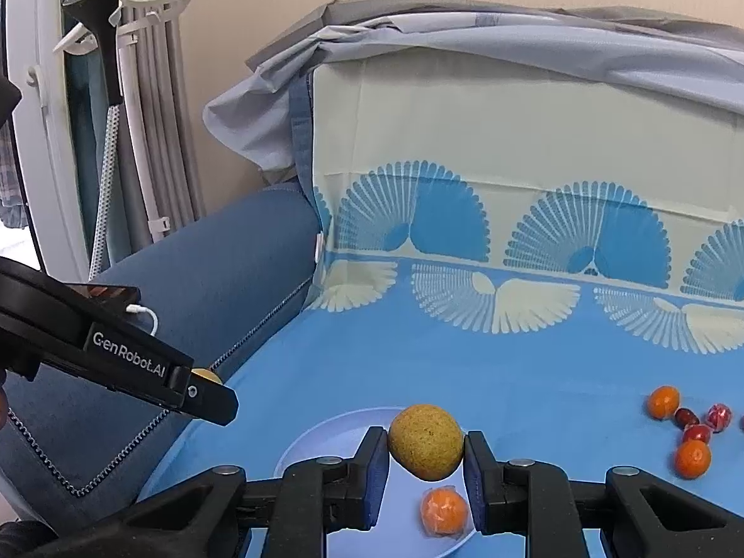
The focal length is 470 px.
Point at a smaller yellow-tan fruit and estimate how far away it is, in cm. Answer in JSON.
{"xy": [425, 435], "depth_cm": 13.6}
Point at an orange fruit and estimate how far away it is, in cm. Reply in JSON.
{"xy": [690, 455], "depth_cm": 40.1}
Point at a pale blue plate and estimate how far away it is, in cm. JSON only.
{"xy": [397, 543], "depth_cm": 36.5}
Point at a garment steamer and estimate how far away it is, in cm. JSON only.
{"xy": [96, 5], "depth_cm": 53.3}
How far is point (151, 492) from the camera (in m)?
0.373
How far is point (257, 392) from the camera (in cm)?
54.6
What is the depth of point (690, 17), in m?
0.608
